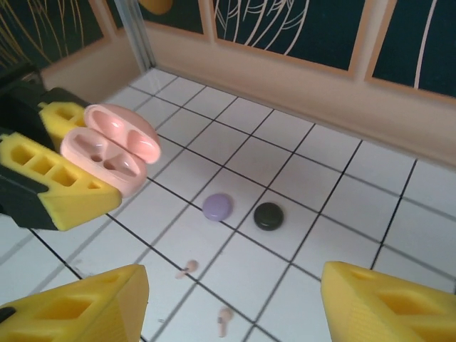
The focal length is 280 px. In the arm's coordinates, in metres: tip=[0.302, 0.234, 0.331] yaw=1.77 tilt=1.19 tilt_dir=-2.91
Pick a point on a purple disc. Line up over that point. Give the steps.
Purple disc: pixel (217, 206)
Spot straight below the gripper: below the picture
Offset right in the picture ≈ -0.052 m
Offset up in the picture ≈ 0.237 m
Picture right, in the arm's axes = (cos(yaw), sin(yaw)) = (cos(1.77), sin(1.77)) = (-0.198, 0.980)
Picture up, in the arm's axes = (-sin(yaw), cos(yaw)) = (-0.980, -0.198)
Move = offset right × picture right + offset up × picture up = -0.052 × (-0.198, 0.980) + 0.237 × (-0.980, -0.198) = (-0.222, -0.098) m
New position = tip + move = (0.302, 0.234) + (-0.222, -0.098) = (0.080, 0.136) m
Length of the move = √((-0.222)² + (-0.098)²) = 0.243 m
Already lined up (within 0.02 m)? 0.243 ≥ 0.02, so no
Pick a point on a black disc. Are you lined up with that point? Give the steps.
Black disc: pixel (268, 216)
Spot straight below the gripper: below the picture
Offset right in the picture ≈ 0.031 m
Offset up in the picture ≈ 0.212 m
Picture right, in the arm's axes = (cos(yaw), sin(yaw)) = (cos(1.77), sin(1.77)) = (-0.198, 0.980)
Picture up, in the arm's axes = (-sin(yaw), cos(yaw)) = (-0.980, -0.198)
Move = offset right × picture right + offset up × picture up = 0.031 × (-0.198, 0.980) + 0.212 × (-0.980, -0.198) = (-0.214, -0.012) m
New position = tip + move = (0.302, 0.234) + (-0.214, -0.012) = (0.088, 0.222) m
Length of the move = √((-0.214)² + (-0.012)²) = 0.214 m
Lined up (within 0.02 m)? 0.214 ≥ 0.02, so no
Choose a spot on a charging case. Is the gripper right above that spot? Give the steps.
Charging case: pixel (107, 156)
Spot straight below the gripper: below the picture
Offset right in the picture ≈ -0.070 m
Offset up in the picture ≈ 0.076 m
Picture right, in the arm's axes = (cos(yaw), sin(yaw)) = (cos(1.77), sin(1.77)) = (-0.198, 0.980)
Picture up, in the arm's axes = (-sin(yaw), cos(yaw)) = (-0.980, -0.198)
Move = offset right × picture right + offset up × picture up = -0.070 × (-0.198, 0.980) + 0.076 × (-0.980, -0.198) = (-0.061, -0.084) m
New position = tip + move = (0.302, 0.234) + (-0.061, -0.084) = (0.241, 0.150) m
Length of the move = √((-0.061)² + (-0.084)²) = 0.104 m
Lined up (within 0.02 m)? 0.104 ≥ 0.02, so no
